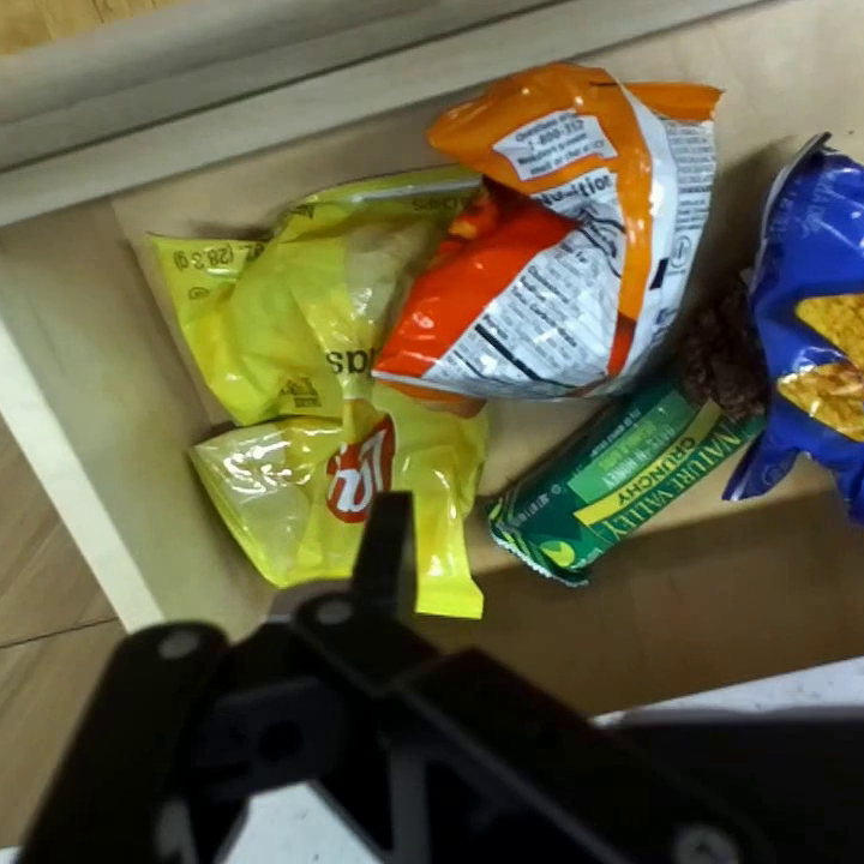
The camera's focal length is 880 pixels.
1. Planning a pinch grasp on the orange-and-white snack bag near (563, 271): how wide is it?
6.6 cm
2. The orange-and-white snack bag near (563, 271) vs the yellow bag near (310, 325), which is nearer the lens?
the orange-and-white snack bag
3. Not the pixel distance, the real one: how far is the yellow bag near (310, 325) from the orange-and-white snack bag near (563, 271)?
8.3 cm
